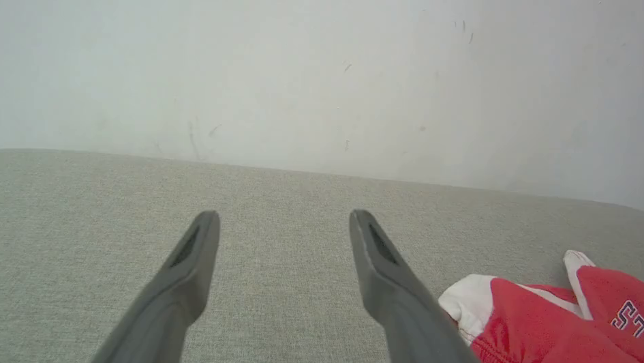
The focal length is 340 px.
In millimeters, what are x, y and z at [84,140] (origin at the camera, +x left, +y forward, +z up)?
(390, 515, 67)

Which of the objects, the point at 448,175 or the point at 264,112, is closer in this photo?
the point at 264,112

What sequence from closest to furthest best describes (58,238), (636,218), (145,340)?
(145,340) < (58,238) < (636,218)

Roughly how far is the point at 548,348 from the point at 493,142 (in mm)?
490

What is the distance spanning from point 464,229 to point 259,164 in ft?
1.128

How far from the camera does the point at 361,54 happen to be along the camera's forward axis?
1.667ft

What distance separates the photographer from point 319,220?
334 millimetres

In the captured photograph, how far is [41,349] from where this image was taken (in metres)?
0.175

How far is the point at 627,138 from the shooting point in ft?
2.148

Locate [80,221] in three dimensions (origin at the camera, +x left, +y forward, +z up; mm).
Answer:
(207, 271, -35)

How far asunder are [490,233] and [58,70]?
0.615 metres

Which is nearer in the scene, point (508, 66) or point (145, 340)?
point (145, 340)

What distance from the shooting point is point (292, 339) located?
212 millimetres

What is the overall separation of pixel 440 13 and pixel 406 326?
1.731ft

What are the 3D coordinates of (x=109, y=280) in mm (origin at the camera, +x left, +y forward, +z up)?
(148, 223, -70)

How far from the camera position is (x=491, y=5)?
1.625 ft

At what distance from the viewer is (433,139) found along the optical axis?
60.4 cm

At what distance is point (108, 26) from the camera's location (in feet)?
1.429

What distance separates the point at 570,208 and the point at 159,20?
641mm

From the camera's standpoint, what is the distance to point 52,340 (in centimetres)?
18.1

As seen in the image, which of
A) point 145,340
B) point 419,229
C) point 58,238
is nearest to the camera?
point 145,340

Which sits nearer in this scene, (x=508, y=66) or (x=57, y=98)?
(x=57, y=98)

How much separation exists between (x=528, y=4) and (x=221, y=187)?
515mm
